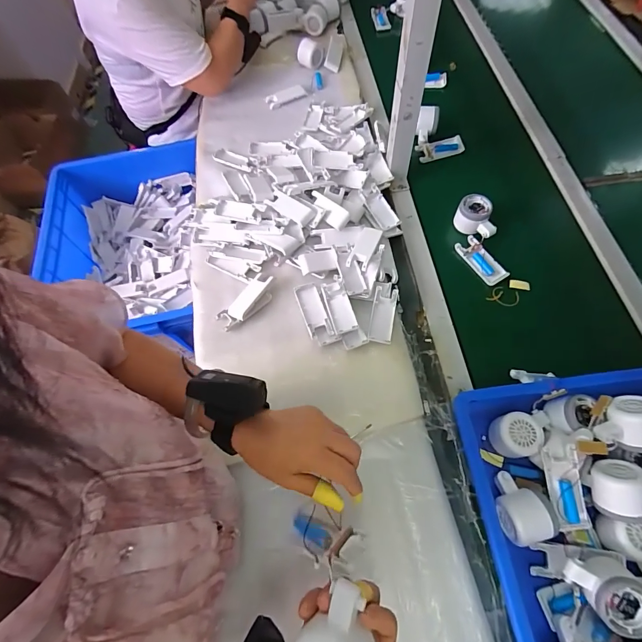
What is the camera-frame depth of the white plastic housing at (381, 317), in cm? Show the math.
Opposite edges: (388, 283), (378, 343)
Actual span across the line of sight ≈ 10.3 cm
Apparent span = √((388 − 378)² + (343 − 283)²) = 61 px
Focal length ≈ 360 px
Distance = focal length × actual span / apparent span = 360 × 10.3 / 61 = 60.8 cm
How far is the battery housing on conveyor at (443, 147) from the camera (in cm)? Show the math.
Opposite edges: (419, 155), (463, 143)
Actual span across the line of sight ≈ 10.1 cm
Apparent span = √((463 − 419)² + (155 − 143)²) = 46 px
Distance = focal length × actual span / apparent span = 360 × 10.1 / 46 = 79.0 cm
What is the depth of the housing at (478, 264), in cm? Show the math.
Opposite edges: (457, 243), (495, 285)
Actual span across the line of sight ≈ 10.7 cm
Apparent span = √((495 − 457)² + (285 − 243)²) = 57 px
Distance = focal length × actual span / apparent span = 360 × 10.7 / 57 = 67.6 cm
